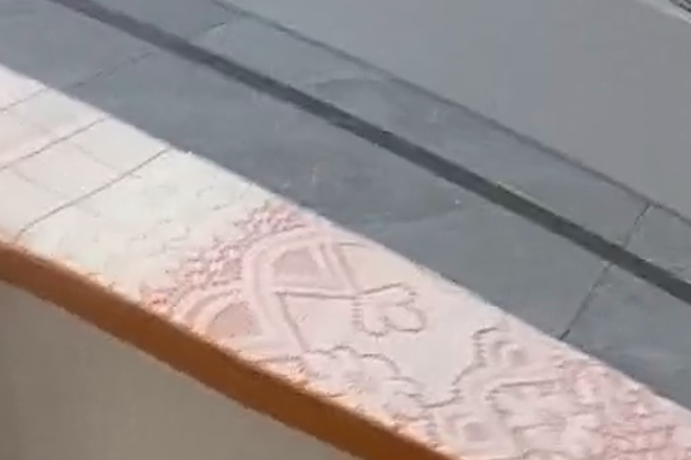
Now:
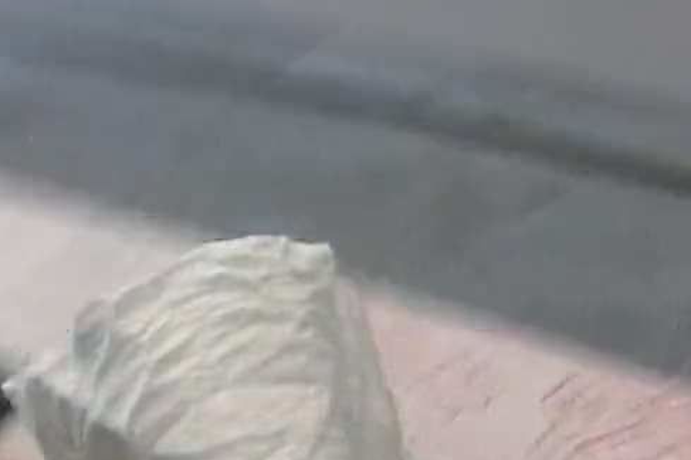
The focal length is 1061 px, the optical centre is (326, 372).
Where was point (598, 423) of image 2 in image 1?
[522, 371]
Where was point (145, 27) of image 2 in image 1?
out of view
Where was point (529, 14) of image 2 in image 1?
[451, 38]
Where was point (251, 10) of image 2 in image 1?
out of view
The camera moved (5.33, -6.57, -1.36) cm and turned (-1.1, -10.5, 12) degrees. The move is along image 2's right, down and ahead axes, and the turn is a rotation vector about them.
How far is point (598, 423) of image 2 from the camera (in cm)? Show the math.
Same point in image 1: (522, 371)
Lens distortion: small
With the camera's turn undone = (522, 371) rotated by (1.1, 10.5, -12) degrees = (724, 286)
Disparity in y = 286 - 423 = -137 px
Pixels from centre = 286 - 372 = -86 px
Depth = (focal length * move down - pixels from centre * move ahead) / disparity = (1061 * (-6.57) - (-86) * (-1.36)) / (-137) = (-6970.77 - 116.96) / (-137) = -7087.73 / (-137) = 51.7 cm
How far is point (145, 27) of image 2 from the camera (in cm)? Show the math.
Same point in image 1: out of view, so can't triangulate
Depth by eye: about 193.5 cm
